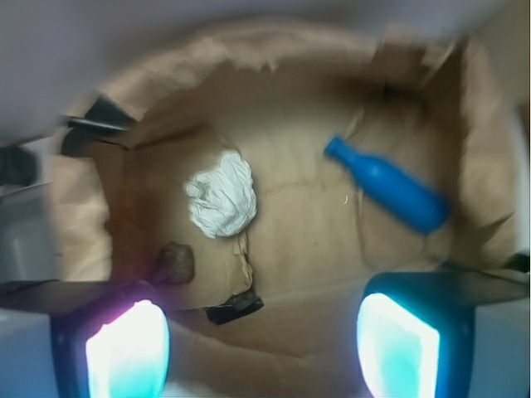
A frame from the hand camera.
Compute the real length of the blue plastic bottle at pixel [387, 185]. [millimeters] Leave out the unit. 108
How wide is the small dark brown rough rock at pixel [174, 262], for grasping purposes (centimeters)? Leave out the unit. 3.1
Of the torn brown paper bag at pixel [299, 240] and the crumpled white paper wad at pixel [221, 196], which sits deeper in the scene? torn brown paper bag
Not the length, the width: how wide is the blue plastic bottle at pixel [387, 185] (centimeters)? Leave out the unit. 3.2
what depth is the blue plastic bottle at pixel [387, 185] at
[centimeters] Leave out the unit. 21.1
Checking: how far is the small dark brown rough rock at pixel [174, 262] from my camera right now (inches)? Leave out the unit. 9.0
